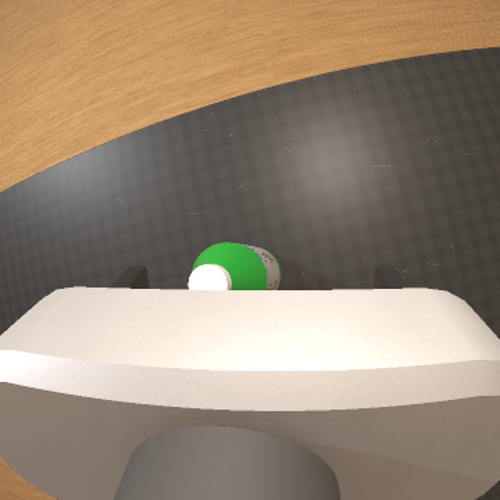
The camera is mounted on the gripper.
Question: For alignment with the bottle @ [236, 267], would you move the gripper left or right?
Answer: left

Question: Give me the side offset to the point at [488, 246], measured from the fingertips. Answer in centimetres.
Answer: 26.1 to the right

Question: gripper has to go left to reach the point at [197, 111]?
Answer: Yes

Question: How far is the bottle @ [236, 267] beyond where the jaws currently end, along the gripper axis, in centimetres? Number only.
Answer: 12.7

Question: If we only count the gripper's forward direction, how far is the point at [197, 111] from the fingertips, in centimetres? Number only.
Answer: 34.2

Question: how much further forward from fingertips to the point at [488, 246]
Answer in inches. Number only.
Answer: 9.4

